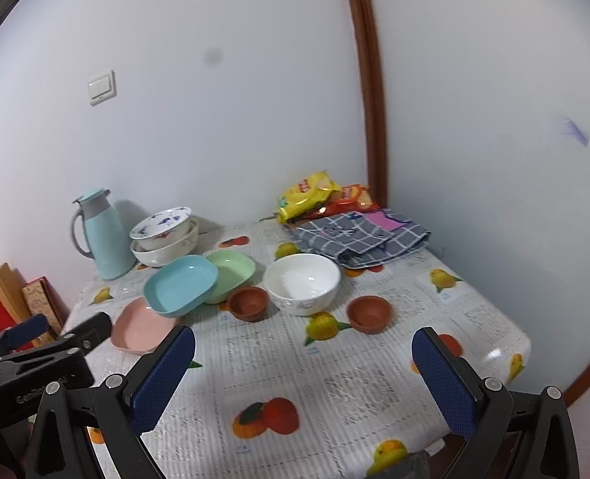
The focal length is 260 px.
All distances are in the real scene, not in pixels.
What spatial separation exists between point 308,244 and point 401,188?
1.353 feet

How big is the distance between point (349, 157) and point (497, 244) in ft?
1.763

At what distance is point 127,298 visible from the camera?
48.5cm

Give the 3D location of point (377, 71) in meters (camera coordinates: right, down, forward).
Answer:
(0.249, -0.532, 0.644)

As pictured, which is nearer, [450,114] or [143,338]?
[143,338]

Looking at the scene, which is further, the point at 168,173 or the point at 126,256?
the point at 168,173

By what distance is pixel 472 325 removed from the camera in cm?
31.3

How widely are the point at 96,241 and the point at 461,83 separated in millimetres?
946

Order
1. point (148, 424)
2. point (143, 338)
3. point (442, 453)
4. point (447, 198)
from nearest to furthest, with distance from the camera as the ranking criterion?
point (148, 424), point (442, 453), point (143, 338), point (447, 198)

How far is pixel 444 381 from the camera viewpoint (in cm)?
7.1

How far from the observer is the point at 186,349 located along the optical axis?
9.7cm

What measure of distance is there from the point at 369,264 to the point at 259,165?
444mm

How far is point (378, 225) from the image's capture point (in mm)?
568

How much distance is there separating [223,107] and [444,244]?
716 mm

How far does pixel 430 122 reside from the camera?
538 mm

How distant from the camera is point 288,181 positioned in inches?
30.63

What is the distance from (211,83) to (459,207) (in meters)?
0.723

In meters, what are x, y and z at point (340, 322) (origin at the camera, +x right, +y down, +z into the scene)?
(0.072, 0.130, 0.384)

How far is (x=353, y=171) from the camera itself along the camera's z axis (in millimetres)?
832

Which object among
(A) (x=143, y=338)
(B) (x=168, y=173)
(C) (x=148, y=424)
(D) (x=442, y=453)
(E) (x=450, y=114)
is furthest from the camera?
(B) (x=168, y=173)

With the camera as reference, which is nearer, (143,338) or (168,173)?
(143,338)

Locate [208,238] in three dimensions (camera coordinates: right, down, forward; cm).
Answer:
(-24.6, -0.4, 69.9)

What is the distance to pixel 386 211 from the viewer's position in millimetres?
622
